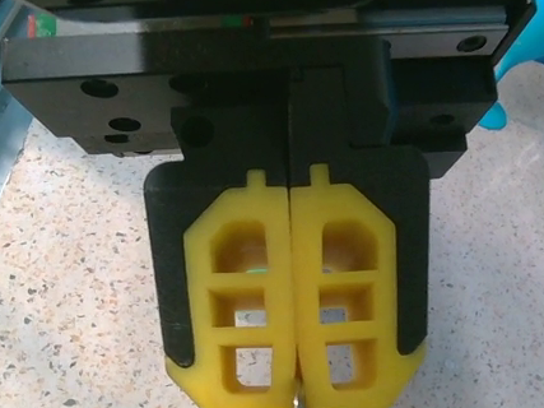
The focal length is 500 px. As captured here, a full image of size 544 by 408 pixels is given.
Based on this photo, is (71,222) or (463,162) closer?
(71,222)

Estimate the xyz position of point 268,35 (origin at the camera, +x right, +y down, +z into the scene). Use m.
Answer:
(-0.001, -0.031, 0.095)

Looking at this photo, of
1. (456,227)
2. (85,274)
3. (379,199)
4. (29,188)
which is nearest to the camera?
(379,199)

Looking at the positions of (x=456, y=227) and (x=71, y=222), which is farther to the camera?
(x=456, y=227)

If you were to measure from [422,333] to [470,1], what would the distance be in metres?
0.066

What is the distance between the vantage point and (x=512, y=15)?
102 millimetres

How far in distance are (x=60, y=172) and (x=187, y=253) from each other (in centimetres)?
24.7

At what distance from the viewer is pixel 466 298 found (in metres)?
0.347

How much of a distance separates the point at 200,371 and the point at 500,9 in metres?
0.093

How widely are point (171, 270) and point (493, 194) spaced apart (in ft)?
1.344

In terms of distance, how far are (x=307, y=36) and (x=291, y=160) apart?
0.077 ft

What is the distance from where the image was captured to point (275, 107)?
0.097m

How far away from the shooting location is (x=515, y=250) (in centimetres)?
39.9

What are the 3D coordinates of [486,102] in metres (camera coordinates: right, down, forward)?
(0.049, -0.023, 0.114)

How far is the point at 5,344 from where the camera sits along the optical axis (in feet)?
0.776

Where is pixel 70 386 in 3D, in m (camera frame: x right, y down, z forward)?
(-0.095, 0.086, 0.233)

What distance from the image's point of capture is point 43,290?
260 mm

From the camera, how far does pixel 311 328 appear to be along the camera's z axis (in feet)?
0.307

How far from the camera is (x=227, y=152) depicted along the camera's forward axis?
95 millimetres

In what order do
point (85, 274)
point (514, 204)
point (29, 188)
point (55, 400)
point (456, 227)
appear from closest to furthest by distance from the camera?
point (55, 400)
point (85, 274)
point (29, 188)
point (456, 227)
point (514, 204)

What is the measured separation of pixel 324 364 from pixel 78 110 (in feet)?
0.228

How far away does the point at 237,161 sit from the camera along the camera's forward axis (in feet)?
0.309

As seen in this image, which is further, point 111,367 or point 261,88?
point 111,367
